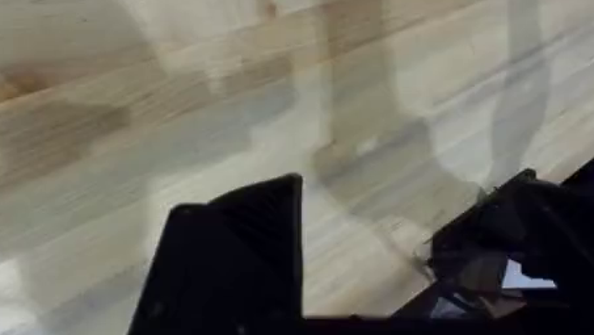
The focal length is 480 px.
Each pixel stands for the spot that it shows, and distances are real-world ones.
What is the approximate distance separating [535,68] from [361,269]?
0.342 m

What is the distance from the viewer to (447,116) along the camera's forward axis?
0.517 metres

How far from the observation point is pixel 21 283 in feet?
1.015

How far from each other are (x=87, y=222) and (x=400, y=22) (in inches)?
12.28

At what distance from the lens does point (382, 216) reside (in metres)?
0.502

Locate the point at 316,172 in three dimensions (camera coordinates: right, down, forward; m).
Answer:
(0.018, 0.005, 0.429)

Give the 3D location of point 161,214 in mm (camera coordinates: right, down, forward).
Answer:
(-98, 34, 351)

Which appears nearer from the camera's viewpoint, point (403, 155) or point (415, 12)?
point (415, 12)

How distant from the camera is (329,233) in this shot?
46.2 centimetres

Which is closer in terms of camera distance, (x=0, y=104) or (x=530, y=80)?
(x=0, y=104)

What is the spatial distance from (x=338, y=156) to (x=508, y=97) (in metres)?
0.271

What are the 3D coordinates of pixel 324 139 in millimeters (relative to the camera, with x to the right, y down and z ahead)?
(25, -25, 423)

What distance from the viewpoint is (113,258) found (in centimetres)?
34.0

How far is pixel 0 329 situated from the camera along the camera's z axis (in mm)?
311

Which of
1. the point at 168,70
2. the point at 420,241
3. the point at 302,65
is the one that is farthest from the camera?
the point at 420,241

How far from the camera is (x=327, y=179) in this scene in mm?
439

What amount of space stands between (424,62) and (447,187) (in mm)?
162

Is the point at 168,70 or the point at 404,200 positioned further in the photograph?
the point at 404,200

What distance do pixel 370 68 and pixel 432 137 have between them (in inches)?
5.03

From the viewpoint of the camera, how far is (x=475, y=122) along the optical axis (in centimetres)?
55.3

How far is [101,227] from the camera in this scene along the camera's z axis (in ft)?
1.078

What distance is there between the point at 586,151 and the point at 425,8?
485 millimetres

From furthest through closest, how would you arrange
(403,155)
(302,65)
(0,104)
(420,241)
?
(420,241) → (403,155) → (302,65) → (0,104)
